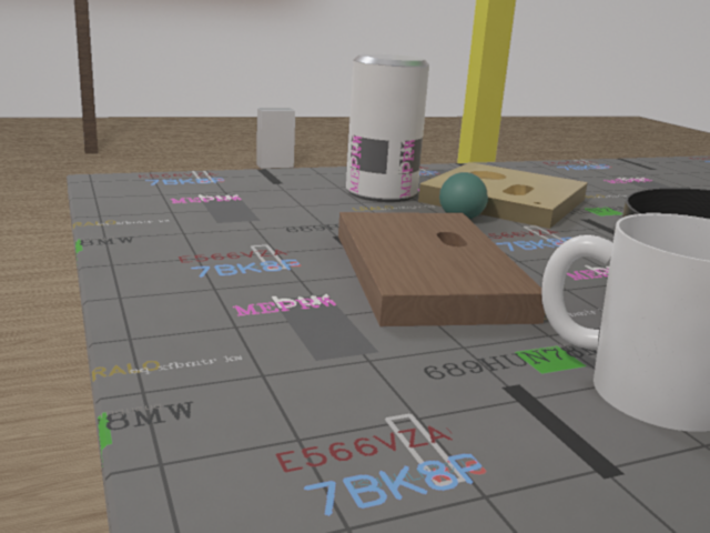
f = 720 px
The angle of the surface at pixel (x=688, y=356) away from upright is 3 deg.
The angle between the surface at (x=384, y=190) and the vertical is 0 deg.
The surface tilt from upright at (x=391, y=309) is 0 deg.
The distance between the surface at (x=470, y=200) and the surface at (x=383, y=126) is 0.102 meters.
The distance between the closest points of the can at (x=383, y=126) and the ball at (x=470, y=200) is 0.041 meters.
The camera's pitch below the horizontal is 20 deg.
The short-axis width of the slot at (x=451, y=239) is 0.017 meters.
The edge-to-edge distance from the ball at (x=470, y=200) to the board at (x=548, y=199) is 0.005 meters.
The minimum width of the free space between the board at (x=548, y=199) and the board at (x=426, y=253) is 0.070 meters.
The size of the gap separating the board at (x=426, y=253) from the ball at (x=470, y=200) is 0.029 meters.
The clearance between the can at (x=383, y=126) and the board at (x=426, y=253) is 0.091 meters.
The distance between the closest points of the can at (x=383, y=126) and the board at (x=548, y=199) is 0.005 meters.
